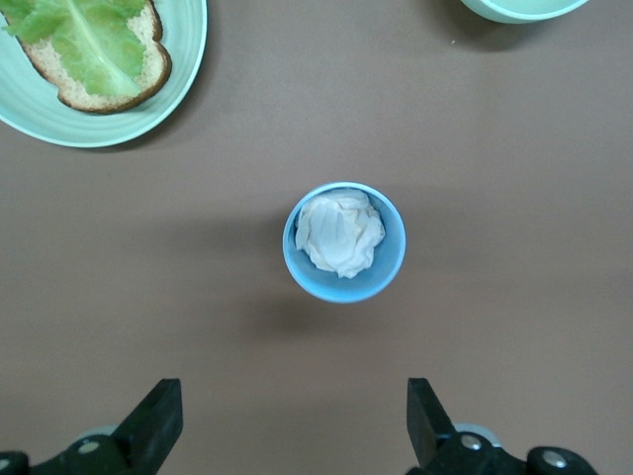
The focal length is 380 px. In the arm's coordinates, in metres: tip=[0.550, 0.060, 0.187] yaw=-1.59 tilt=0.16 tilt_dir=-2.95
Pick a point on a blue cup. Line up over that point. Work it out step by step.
Blue cup: at (323, 284)
Going straight down, the gripper lands at: (300, 258)
Gap right in the image ≈ 0.018 m
Gap up in the image ≈ 0.002 m
Image right, in the arm's axes = (cos(yaw), sin(yaw)) = (cos(-1.59), sin(-1.59)) = (-0.019, -1.000)
Image up, in the arm's axes = (-sin(yaw), cos(yaw)) = (1.000, -0.019)
Move = gap right × image right + gap up × image up = 0.018 × (-0.019, -1.000) + 0.002 × (1.000, -0.019) = (0.002, -0.018) m
Target = tip + move = (0.550, 0.060) + (0.002, -0.018) = (0.552, 0.042) m
Distance to move = √(0.002² + (-0.018)²) = 0.018 m
Lined up before the move (within 0.02 m)? 0.018 < 0.02, so yes
